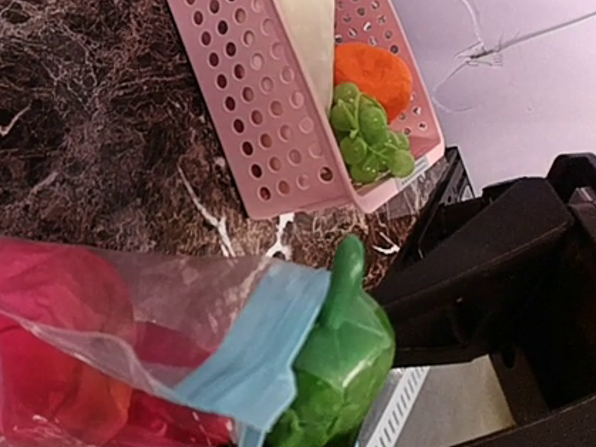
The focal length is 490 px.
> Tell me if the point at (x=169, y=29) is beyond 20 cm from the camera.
Yes
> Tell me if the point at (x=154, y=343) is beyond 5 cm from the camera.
Yes
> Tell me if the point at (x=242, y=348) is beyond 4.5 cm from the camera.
Yes
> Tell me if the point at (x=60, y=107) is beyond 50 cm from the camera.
No
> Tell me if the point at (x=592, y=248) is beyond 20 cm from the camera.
No
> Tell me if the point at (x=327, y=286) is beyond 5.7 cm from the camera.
Yes
